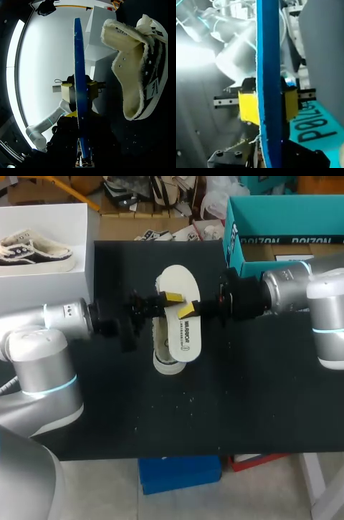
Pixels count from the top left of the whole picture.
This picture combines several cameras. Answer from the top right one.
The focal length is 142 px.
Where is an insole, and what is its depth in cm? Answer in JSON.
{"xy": [267, 58], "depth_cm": 6.6}
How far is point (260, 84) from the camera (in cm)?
6.9
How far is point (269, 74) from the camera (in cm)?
6.8
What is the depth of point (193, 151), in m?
2.783
